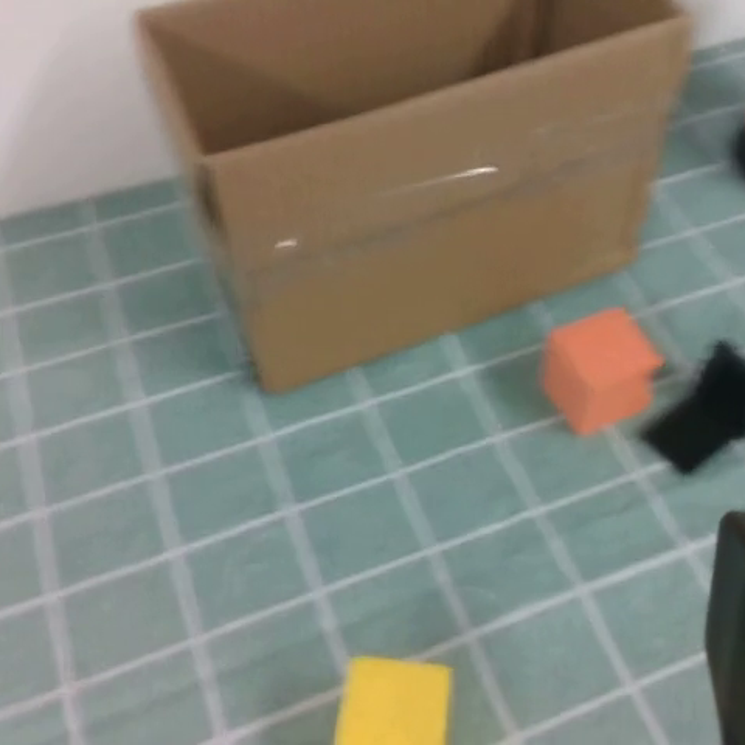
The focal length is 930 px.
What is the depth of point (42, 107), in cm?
46.8
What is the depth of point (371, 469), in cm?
41.2
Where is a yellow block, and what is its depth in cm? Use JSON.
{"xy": [393, 703], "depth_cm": 31.3}
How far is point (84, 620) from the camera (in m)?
0.374
